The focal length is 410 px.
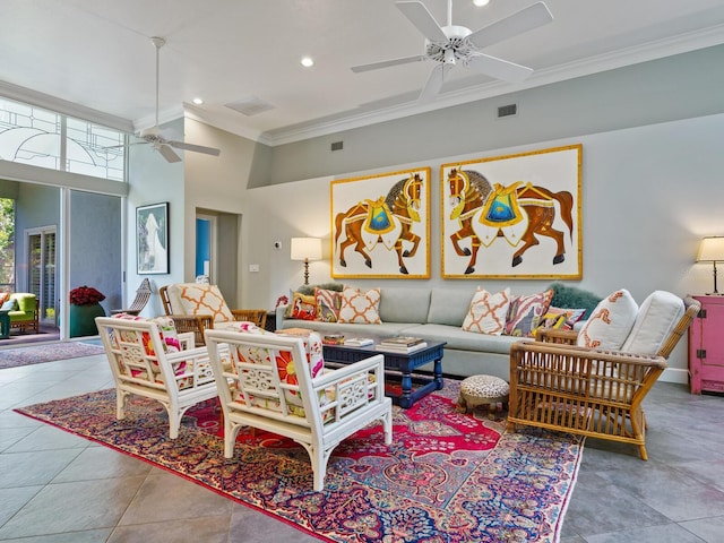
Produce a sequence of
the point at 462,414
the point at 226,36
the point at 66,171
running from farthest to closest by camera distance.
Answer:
1. the point at 66,171
2. the point at 226,36
3. the point at 462,414

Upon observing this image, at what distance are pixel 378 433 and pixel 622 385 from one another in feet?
4.78

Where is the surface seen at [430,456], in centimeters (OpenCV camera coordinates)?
(39, 105, 233)

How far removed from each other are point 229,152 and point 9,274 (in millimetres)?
3627

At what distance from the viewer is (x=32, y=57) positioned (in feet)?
15.2

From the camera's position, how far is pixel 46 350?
554 centimetres

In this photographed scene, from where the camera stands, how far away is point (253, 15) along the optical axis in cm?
383

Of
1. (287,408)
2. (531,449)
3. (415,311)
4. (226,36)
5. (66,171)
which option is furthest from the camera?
(66,171)

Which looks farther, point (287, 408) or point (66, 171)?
point (66, 171)

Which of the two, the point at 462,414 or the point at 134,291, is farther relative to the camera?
the point at 134,291

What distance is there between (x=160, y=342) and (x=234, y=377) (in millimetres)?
650

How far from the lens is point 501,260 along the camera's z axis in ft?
15.9

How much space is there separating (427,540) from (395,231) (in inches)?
168

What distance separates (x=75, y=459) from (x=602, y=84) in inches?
227

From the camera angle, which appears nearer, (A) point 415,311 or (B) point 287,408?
(B) point 287,408

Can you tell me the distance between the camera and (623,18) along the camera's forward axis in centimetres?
384

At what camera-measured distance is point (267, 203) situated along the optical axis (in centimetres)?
681

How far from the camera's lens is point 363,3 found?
362 centimetres

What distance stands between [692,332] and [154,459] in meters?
4.33

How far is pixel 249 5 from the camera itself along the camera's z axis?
145 inches

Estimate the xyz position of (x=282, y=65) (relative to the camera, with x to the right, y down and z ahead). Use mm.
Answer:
(-925, -2396, 4785)

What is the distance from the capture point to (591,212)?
438 centimetres

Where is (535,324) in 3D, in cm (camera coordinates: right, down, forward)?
(168, 51, 398)
